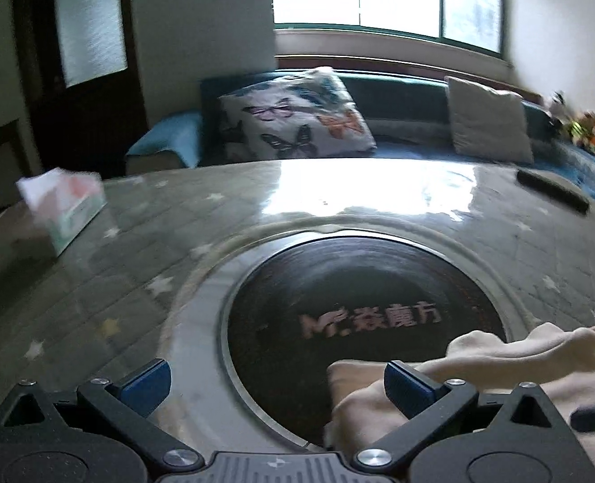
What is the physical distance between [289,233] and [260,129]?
45.11 inches

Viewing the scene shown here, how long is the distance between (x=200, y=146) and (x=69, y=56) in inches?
57.82

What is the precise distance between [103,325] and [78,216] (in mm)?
187

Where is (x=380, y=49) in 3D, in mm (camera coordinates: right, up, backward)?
(642, 1479, -2183)

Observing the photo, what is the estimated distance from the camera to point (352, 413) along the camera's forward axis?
0.156m

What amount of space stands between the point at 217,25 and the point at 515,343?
1.930m

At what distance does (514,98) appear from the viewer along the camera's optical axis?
1596mm

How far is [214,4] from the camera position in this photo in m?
1.449

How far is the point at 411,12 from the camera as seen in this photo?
6.980 ft

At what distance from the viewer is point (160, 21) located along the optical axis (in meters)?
1.449

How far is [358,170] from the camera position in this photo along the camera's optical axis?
495 millimetres

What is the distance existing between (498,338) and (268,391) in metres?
0.169

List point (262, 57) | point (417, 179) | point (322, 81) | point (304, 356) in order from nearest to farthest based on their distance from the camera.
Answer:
point (304, 356), point (417, 179), point (322, 81), point (262, 57)

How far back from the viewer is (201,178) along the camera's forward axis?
1.561 ft

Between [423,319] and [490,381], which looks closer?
[490,381]

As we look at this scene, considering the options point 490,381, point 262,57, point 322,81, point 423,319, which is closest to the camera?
point 490,381

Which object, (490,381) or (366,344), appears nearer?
(490,381)

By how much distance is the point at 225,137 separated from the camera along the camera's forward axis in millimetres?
1512

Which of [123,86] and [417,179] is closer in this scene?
[417,179]

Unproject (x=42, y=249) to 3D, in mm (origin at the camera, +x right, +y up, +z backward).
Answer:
(-297, 1, -306)

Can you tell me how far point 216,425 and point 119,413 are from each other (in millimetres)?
121

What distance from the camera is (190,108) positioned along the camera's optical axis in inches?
68.47

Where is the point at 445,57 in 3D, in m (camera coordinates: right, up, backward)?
(1.213, 1.536, -2.222)
